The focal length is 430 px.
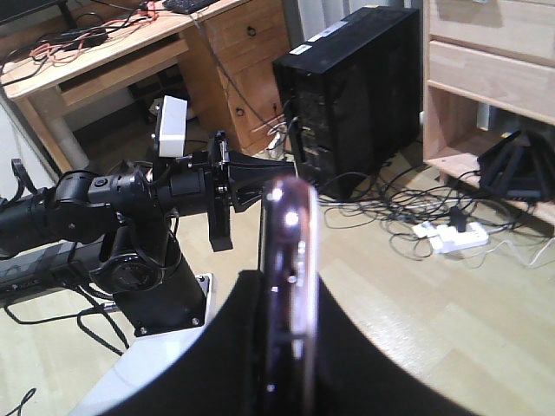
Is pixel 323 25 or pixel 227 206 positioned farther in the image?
pixel 323 25

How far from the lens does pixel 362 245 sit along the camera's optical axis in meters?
1.589

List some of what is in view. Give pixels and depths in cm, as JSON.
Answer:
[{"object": "pale floor", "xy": [486, 295], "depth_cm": 134.3}, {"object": "white power strip", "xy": [452, 234], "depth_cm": 150.2}]

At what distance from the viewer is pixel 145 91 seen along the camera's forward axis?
2.660 m

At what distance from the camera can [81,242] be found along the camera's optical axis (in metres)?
0.439

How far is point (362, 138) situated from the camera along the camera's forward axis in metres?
1.712

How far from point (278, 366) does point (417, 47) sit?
1.875 meters

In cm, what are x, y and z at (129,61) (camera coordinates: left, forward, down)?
(58.2, 167.9, -51.7)

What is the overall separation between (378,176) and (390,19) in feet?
2.049

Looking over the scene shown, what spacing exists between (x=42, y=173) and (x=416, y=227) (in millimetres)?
1605

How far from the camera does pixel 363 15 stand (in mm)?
1709

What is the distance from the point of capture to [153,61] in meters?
1.719

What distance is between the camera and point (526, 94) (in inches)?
47.77

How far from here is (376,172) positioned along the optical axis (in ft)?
6.141

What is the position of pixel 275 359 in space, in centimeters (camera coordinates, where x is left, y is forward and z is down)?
(0.1, 8.5, 3.3)

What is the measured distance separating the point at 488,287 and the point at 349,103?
77.4 centimetres

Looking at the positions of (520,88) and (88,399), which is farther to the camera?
(520,88)

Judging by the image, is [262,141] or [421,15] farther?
[262,141]
